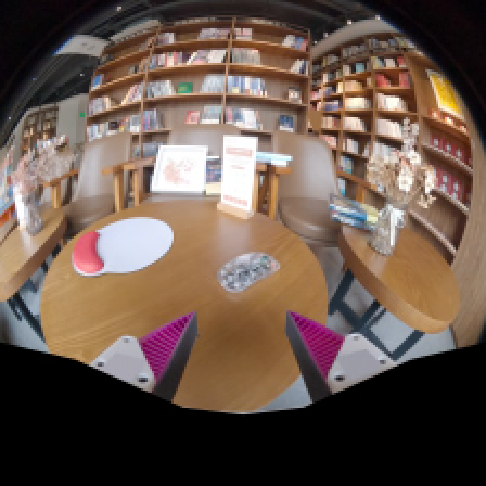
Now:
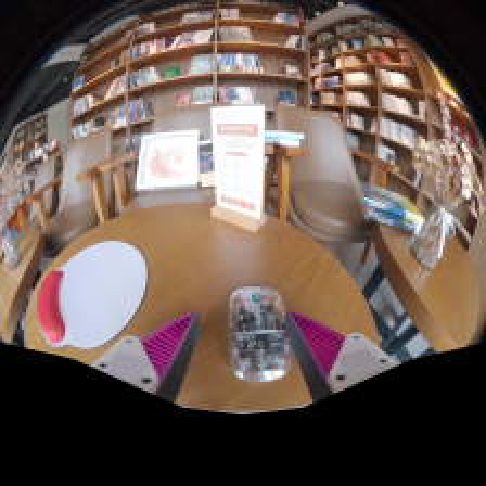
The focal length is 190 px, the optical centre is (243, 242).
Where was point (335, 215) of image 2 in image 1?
[313, 222]
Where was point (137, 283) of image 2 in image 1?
[166, 239]
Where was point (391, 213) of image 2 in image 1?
[354, 216]
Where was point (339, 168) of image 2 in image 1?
[324, 187]
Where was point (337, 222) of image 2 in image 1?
[314, 227]
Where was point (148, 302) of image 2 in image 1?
[174, 248]
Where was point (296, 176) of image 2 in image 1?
[284, 192]
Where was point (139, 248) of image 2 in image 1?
[165, 221]
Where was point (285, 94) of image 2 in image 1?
[285, 118]
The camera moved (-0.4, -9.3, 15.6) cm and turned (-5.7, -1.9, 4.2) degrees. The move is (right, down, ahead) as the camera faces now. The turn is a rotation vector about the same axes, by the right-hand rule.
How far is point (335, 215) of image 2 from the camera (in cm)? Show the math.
Same point in image 1: (313, 222)
Lens distortion: too large to triangulate
Depth ≈ 60.5 cm
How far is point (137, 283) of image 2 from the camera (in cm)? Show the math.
Same point in image 1: (166, 239)
Lens distortion: too large to triangulate
Depth ≈ 24.0 cm
